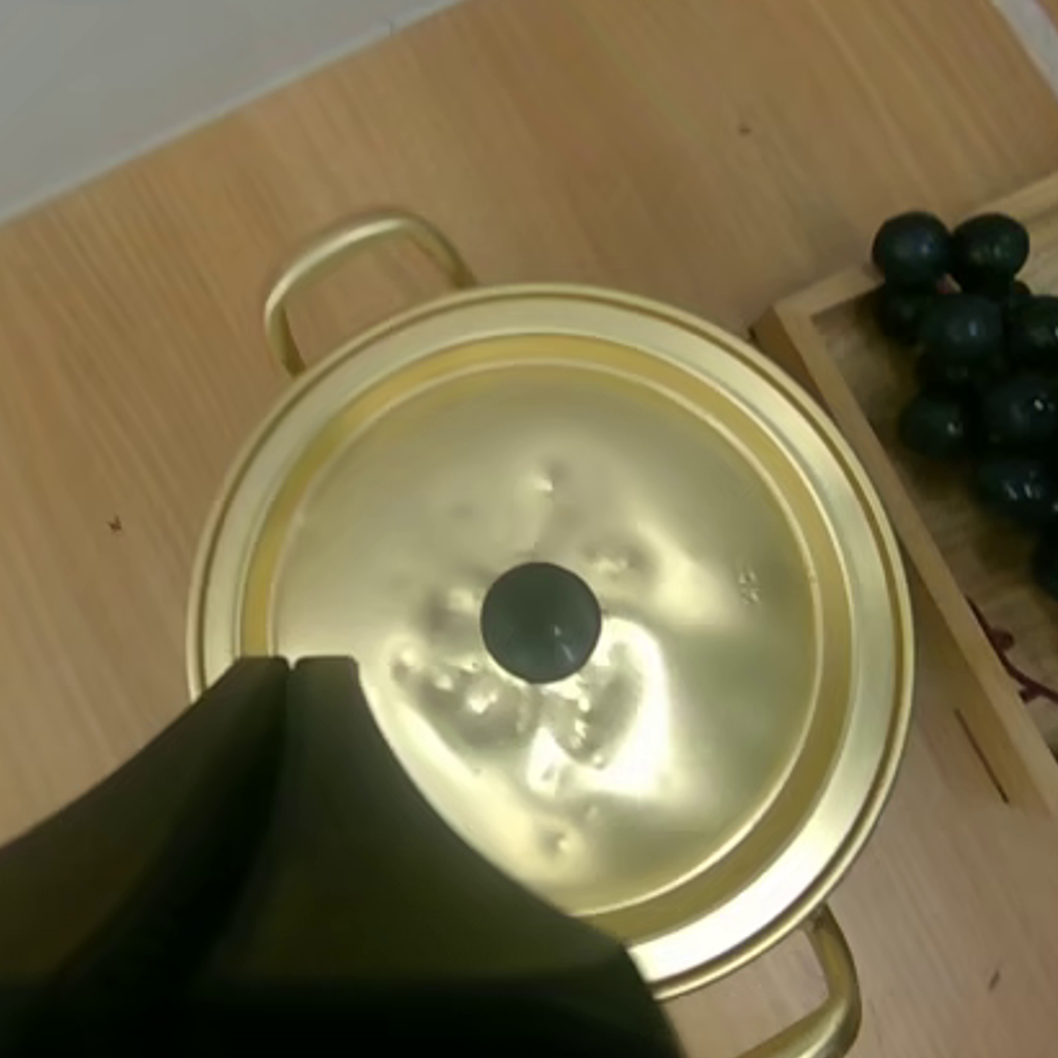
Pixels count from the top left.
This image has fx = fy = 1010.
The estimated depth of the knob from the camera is 0.215 meters.
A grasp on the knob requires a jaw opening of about 0.026 meters.
